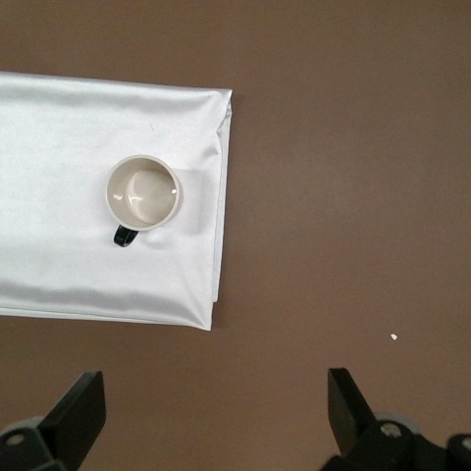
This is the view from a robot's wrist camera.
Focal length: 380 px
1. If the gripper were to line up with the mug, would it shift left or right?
left
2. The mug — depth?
approx. 55.6 cm
